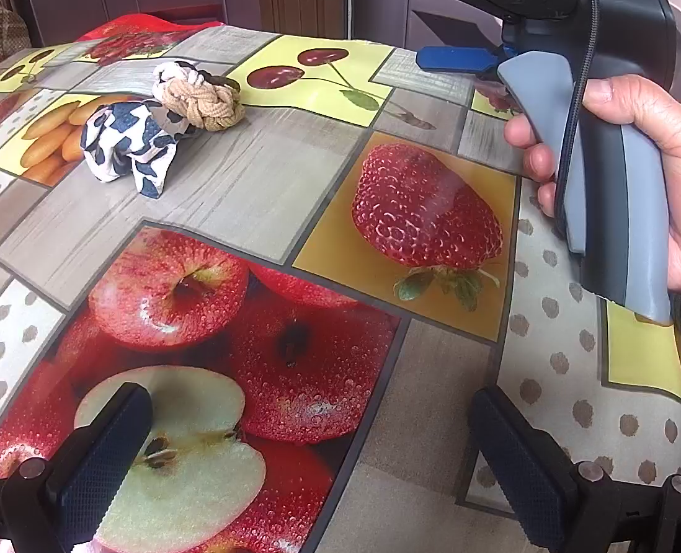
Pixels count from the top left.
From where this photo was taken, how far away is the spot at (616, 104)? 4.2 inches.
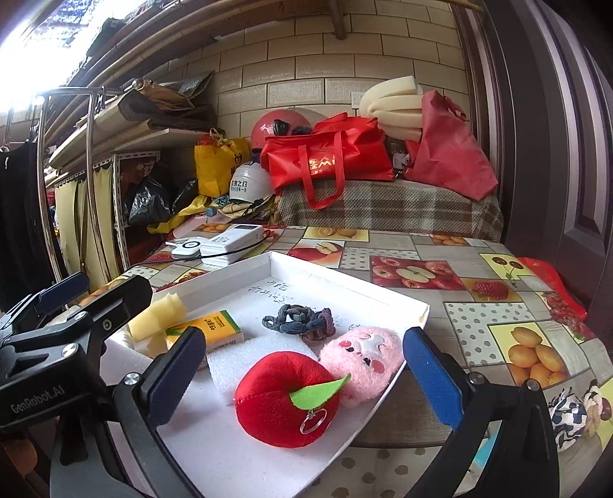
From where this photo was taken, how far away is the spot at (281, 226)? 24.7 inches.
